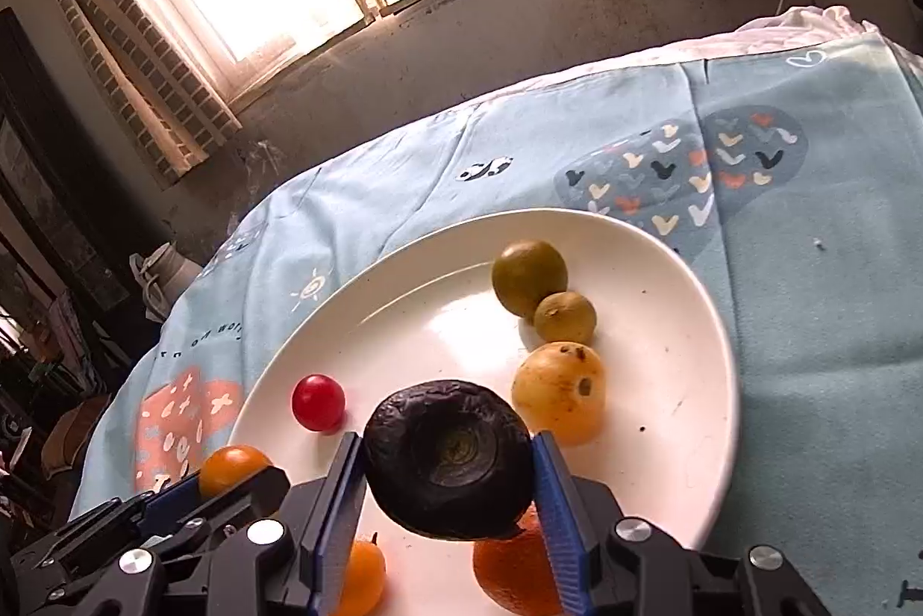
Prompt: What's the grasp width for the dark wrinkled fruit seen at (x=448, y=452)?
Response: 0.04 metres

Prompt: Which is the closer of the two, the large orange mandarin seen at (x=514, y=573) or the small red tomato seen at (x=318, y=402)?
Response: The large orange mandarin

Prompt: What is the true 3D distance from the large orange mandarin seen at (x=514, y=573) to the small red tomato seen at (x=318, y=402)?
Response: 0.15 metres

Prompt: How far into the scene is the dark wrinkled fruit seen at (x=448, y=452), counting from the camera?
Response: 0.11 metres

